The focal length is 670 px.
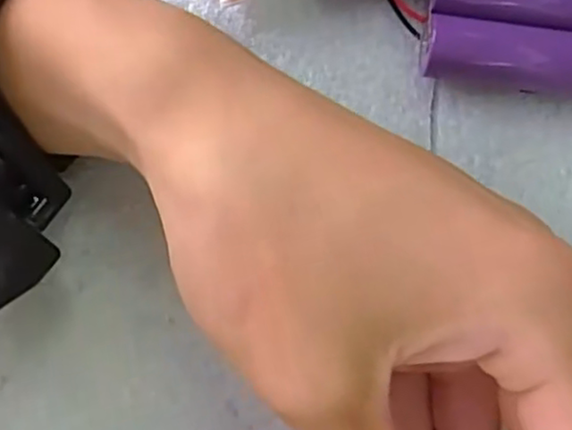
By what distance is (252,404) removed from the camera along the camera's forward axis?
192 millimetres

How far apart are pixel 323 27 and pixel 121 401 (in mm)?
126

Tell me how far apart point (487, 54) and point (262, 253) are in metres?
0.105

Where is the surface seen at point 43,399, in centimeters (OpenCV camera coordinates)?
(-6.8, 5.2, 19.3)

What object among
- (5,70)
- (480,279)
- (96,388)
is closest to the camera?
(480,279)

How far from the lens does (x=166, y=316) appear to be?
19.6 centimetres

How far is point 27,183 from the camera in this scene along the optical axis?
179mm

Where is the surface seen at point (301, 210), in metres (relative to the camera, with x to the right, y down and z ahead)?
(0.003, -0.001, 0.124)

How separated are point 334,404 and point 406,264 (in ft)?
0.098

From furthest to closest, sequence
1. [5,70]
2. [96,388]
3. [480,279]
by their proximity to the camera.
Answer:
[96,388] > [5,70] > [480,279]

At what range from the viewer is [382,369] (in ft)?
0.431

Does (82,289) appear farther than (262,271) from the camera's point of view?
Yes

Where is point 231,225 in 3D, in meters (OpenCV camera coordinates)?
(-0.010, 0.002, 0.125)

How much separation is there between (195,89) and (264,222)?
0.030 metres

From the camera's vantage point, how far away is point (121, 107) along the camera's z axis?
13.4cm

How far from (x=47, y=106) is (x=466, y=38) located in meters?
0.115

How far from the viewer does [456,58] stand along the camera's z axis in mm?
190

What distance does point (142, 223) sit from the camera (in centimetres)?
19.8

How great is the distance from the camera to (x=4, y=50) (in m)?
0.149

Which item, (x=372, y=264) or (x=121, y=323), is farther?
(x=121, y=323)

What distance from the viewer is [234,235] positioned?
0.412 ft

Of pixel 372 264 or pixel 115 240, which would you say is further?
pixel 115 240
